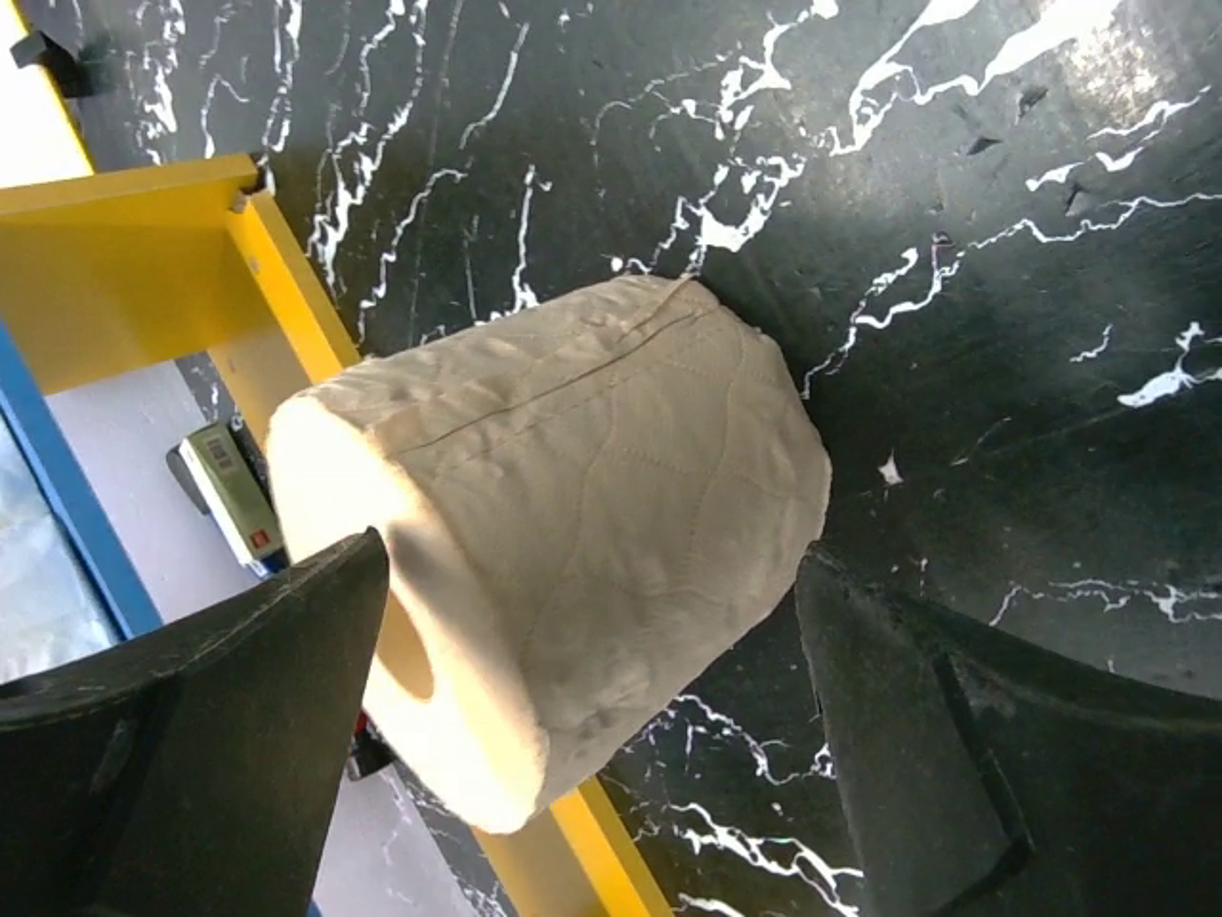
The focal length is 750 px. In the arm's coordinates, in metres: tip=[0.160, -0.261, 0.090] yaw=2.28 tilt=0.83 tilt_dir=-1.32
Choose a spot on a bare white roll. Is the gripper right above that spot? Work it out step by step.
Bare white roll: at (592, 476)
Spot straight below the gripper: (588, 558)
Error right in the image ≈ -0.005 m
Error up in the image ≈ 0.014 m
Image right, in the arm's axes = (cos(yaw), sin(yaw)) = (cos(2.28), sin(2.28)) = (-0.651, 0.759)
Image up, in the arm's axes = (-sin(yaw), cos(yaw)) = (-0.759, -0.651)
Move = error right × image right + error up × image up = -0.005 × (-0.651, 0.759) + 0.014 × (-0.759, -0.651) = (-0.007, -0.013) m
New position = tip + move = (0.160, -0.261) + (-0.007, -0.013) = (0.153, -0.274) m
Length of the move = √((-0.007)² + (-0.013)²) = 0.015 m
Lined up (within 0.02 m)? 0.015 < 0.02, so yes
